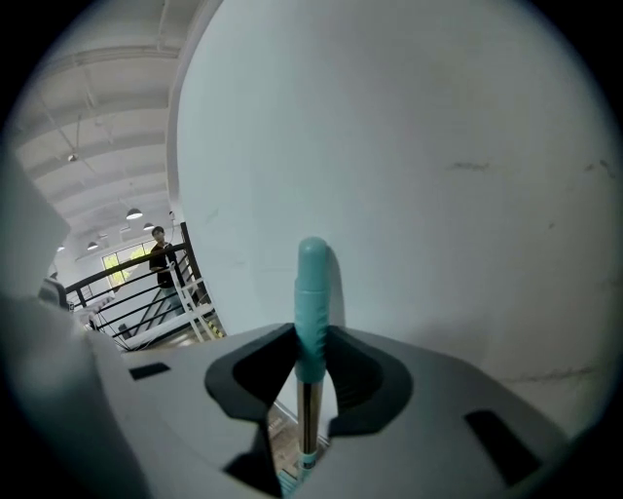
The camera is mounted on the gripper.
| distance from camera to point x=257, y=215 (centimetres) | 13.8 |
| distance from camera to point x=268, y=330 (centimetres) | 8.7 |
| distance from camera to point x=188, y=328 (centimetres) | 159.2 |
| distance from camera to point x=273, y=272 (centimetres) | 14.4 |
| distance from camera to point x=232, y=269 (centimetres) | 24.8 |
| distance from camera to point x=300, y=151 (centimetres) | 8.5 |
